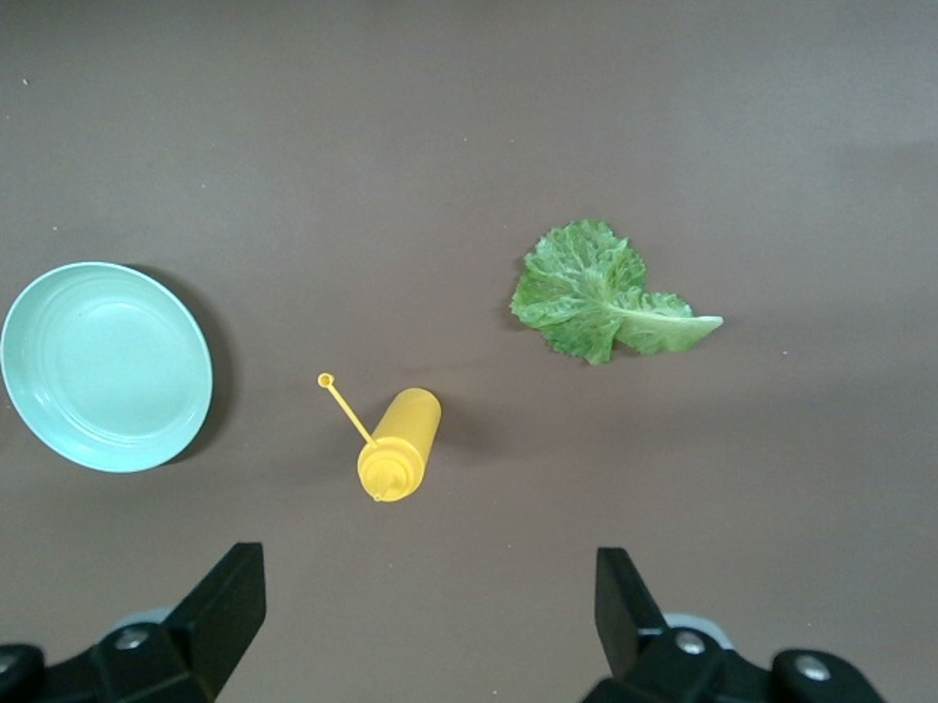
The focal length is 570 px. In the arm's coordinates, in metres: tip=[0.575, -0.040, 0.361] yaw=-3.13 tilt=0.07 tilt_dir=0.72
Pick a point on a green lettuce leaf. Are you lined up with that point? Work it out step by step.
Green lettuce leaf: pixel (601, 293)
Spot straight below the gripper: (479, 353)
Error right in the image ≈ 0.107 m
Error up in the image ≈ 0.056 m
Image right, in the arm's axes = (cos(yaw), sin(yaw)) = (cos(-3.13), sin(-3.13)) = (-1.000, -0.012)
Image up, in the arm's axes = (-sin(yaw), cos(yaw)) = (0.012, -1.000)
Move = error right · image right + error up · image up = 0.107 · (-1.000, -0.012) + 0.056 · (0.012, -1.000) = (-0.106, -0.057) m
New position = tip + move = (0.575, -0.040) + (-0.106, -0.057) = (0.469, -0.097) m
Distance to move = √((-0.106)² + (-0.057)²) = 0.120 m
Lined up (within 0.02 m)? 0.120 ≥ 0.02, so no
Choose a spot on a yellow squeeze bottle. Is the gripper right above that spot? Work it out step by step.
Yellow squeeze bottle: pixel (399, 444)
Spot straight below the gripper: (479, 353)
Error right in the image ≈ -0.051 m
Error up in the image ≈ -0.041 m
Image right, in the arm's axes = (cos(yaw), sin(yaw)) = (cos(-3.13), sin(-3.13)) = (-1.000, -0.012)
Image up, in the arm's axes = (-sin(yaw), cos(yaw)) = (0.012, -1.000)
Move = error right · image right + error up · image up = -0.051 · (-1.000, -0.012) + (-0.041) · (0.012, -1.000) = (0.051, 0.042) m
New position = tip + move = (0.575, -0.040) + (0.051, 0.042) = (0.626, 0.002) m
Distance to move = √(0.051² + 0.042²) = 0.066 m
Lined up (within 0.02 m)? 0.066 ≥ 0.02, so no
